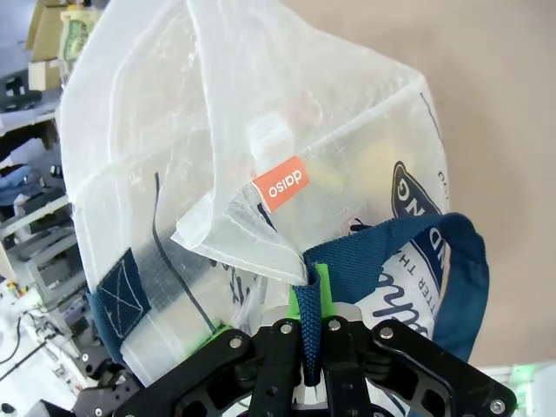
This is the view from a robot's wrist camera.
The z-distance from the camera to the point at (216, 249) is 4.7 inches.
Along the camera's viewing axis, the navy strap handle located at (306, 330) is 4.1 inches out.
Of the point at (148, 387) and the point at (308, 365), the shallower in depth is the point at (148, 387).
Seen from the camera, the point at (474, 123) lies at a depth of 11.1 inches.
